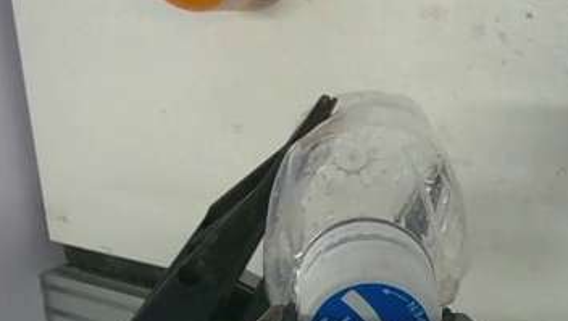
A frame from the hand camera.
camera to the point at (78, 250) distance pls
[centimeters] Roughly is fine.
about 78 cm
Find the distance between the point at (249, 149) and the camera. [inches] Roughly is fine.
about 23 in
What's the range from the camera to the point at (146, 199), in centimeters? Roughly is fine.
about 68 cm
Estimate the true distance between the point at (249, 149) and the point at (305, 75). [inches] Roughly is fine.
about 3 in
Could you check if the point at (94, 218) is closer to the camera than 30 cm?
no
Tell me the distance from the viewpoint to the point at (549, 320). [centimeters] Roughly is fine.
about 44 cm
